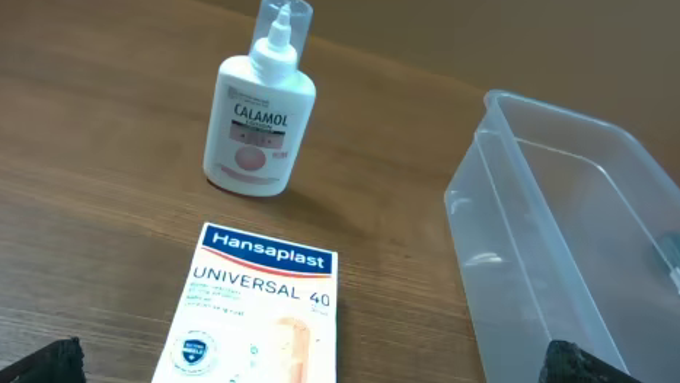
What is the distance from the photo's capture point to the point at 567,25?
58.2 centimetres

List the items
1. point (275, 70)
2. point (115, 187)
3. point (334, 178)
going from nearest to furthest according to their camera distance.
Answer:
point (275, 70) → point (115, 187) → point (334, 178)

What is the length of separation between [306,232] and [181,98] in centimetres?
17.7

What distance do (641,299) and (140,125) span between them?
1.287 feet

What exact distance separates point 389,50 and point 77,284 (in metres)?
0.472

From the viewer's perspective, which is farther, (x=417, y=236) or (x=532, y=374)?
(x=417, y=236)

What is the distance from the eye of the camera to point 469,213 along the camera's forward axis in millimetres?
361

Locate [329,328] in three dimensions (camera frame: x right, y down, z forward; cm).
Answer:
(-0.5, 6.9, 23.8)

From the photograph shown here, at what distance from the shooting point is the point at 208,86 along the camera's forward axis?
0.437m

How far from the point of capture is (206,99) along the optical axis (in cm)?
42.2

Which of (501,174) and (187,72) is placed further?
(187,72)

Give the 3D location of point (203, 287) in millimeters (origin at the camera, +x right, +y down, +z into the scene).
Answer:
(-68, 48, 232)

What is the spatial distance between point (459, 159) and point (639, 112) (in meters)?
0.338

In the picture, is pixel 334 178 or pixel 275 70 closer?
pixel 275 70

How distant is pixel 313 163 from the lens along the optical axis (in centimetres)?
40.1

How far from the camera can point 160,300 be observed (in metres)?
0.262

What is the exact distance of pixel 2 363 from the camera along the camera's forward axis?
0.211m

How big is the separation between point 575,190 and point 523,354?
0.196m

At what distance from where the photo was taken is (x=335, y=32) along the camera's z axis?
596 mm

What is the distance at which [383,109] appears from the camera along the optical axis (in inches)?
20.05

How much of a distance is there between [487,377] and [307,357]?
13.3cm

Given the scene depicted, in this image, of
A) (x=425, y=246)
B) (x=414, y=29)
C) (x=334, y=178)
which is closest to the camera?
(x=425, y=246)

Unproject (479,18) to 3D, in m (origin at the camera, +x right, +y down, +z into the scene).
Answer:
(0.167, -0.209, 0.579)
